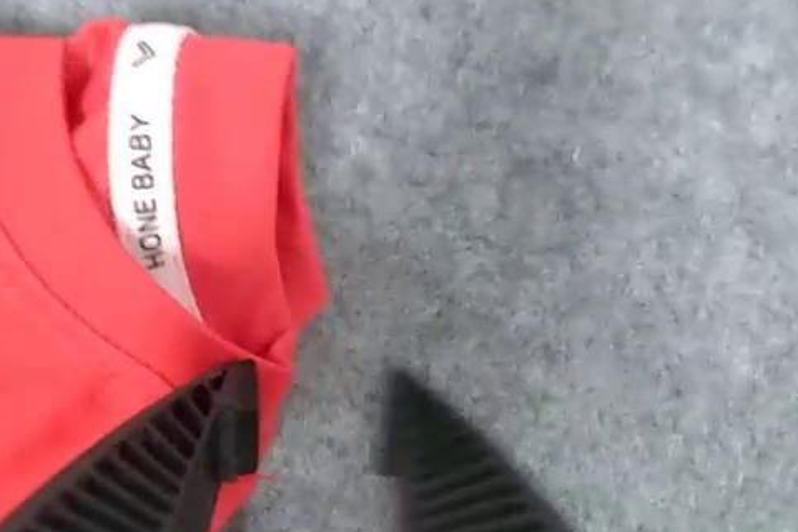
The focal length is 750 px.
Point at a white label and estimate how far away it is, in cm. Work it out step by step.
Position in the image: (148, 52)
Edge pixels: (146, 23), (155, 279)
Apparent size = √((155 − 146)² + (279 − 23)²) = 256 px
True size ≈ 4.6 cm
Depth = focal length × true size / apparent size = 750 × 4.6 / 256 = 13.5 cm
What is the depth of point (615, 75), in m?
0.173
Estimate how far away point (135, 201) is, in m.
0.133
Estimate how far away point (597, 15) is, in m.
0.171
